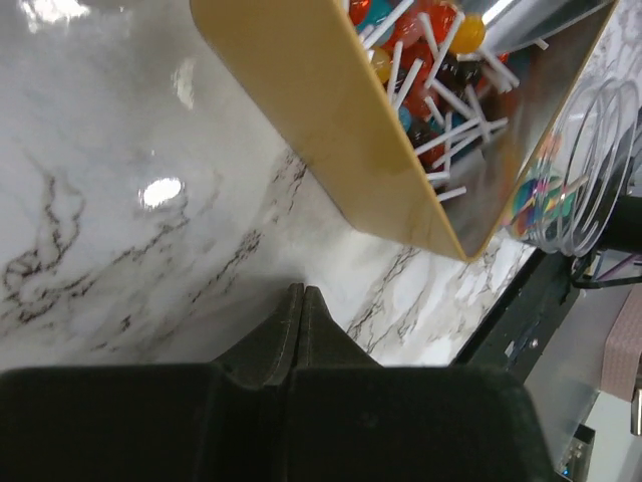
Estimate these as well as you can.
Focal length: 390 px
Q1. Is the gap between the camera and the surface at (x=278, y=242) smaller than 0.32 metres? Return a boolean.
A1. True

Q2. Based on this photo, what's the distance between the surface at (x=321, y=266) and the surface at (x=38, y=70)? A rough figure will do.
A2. About 0.11 metres.

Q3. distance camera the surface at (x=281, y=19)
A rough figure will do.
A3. About 0.08 metres.

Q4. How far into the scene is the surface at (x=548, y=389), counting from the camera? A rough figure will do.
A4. About 0.49 metres.

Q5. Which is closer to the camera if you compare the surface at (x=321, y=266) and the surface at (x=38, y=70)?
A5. The surface at (x=38, y=70).

